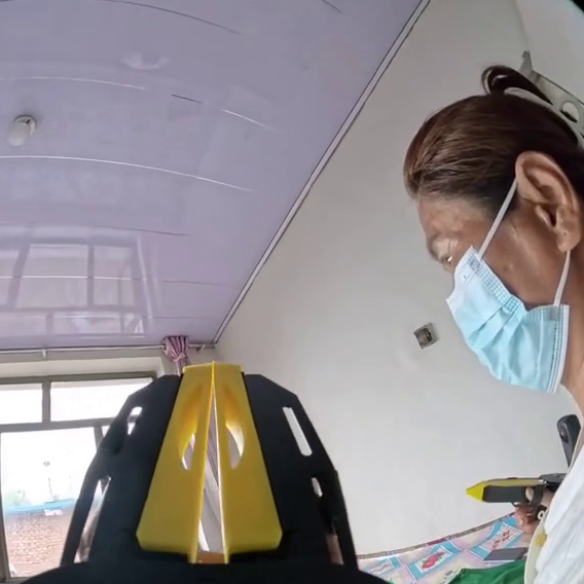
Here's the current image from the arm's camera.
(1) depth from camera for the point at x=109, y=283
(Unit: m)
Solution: 2.00 m
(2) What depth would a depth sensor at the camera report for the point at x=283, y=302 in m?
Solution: 2.55 m
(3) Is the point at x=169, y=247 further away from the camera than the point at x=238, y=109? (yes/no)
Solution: yes
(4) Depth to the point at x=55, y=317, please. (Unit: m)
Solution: 1.88 m
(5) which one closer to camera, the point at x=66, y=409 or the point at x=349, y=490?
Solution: the point at x=349, y=490
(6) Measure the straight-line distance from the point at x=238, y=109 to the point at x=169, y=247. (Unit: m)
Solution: 1.11 m
